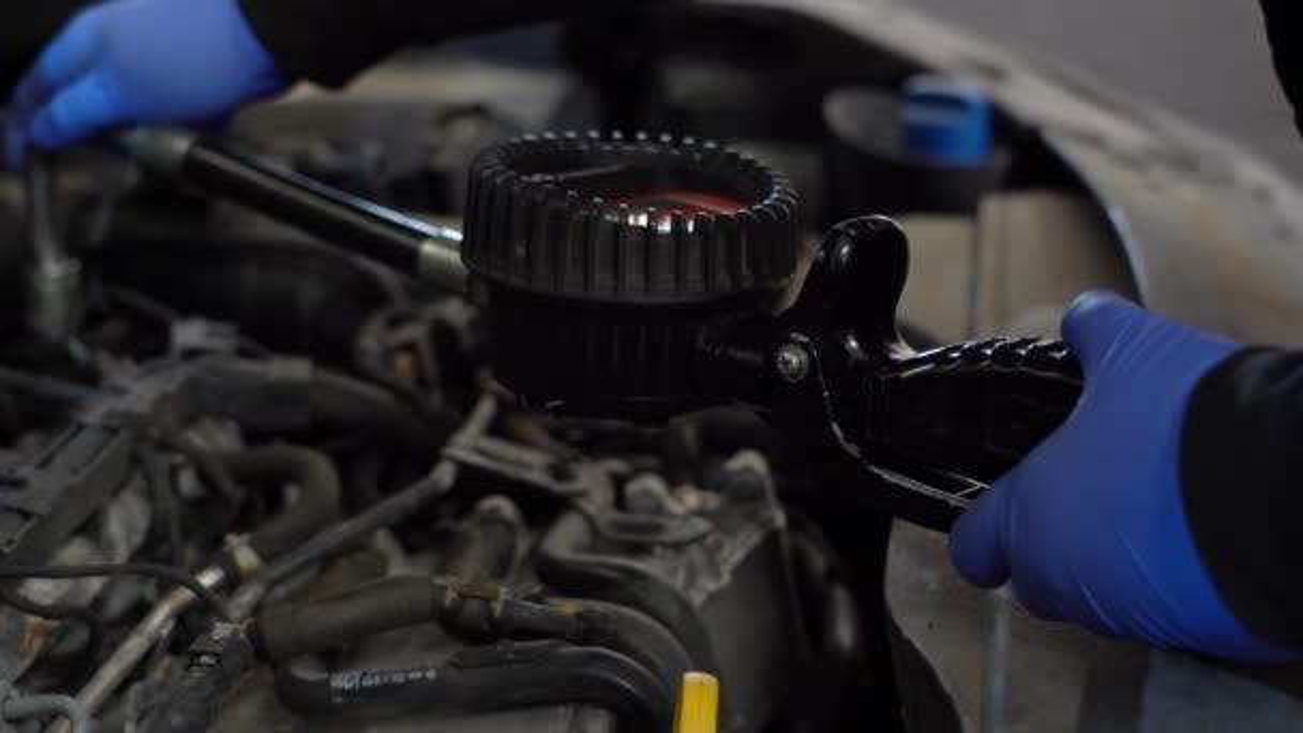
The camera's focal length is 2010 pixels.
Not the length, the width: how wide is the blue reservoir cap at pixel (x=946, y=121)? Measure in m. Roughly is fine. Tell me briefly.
Maybe 0.05 m.
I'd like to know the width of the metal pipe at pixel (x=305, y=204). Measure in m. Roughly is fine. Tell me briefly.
Something like 0.02 m.
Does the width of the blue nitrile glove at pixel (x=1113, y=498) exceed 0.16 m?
no
